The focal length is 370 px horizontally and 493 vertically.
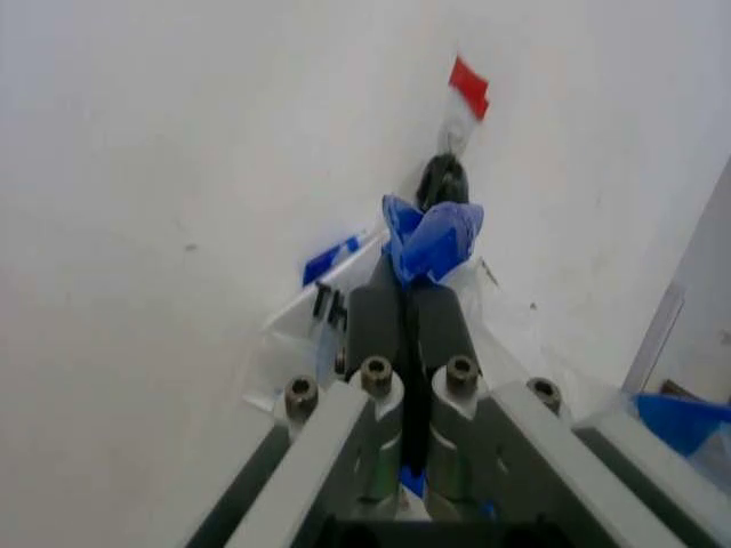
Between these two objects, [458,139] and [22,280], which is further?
[458,139]

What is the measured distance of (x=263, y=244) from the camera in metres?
0.383

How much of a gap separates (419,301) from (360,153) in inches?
12.02

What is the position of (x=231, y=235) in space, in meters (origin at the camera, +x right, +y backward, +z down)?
(-0.132, -0.370, -0.030)

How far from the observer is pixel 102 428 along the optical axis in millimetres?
369

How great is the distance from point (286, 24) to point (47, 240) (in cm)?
25.5

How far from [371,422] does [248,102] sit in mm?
325

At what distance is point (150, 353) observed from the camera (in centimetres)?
36.8

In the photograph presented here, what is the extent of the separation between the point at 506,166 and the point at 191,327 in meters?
0.397

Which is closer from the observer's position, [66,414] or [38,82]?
[38,82]

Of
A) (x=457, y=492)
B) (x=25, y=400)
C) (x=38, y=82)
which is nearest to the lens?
(x=457, y=492)

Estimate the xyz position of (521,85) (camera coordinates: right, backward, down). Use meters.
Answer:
(0.193, -0.449, -0.175)

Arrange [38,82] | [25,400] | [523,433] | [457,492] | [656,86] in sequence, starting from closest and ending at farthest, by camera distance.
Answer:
[523,433] < [457,492] < [38,82] < [25,400] < [656,86]

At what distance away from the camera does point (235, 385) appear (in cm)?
40.0

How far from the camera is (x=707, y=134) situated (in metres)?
0.584

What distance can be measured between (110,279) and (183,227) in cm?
7.4

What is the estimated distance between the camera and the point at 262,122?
35.5 cm

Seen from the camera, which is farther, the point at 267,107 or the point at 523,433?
the point at 267,107

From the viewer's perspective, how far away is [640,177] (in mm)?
555

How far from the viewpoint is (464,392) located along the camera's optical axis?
0.275 ft

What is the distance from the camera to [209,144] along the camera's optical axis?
0.344 metres

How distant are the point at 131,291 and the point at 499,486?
372mm

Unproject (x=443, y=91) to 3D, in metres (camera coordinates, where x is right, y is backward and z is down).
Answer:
(0.090, -0.415, -0.155)
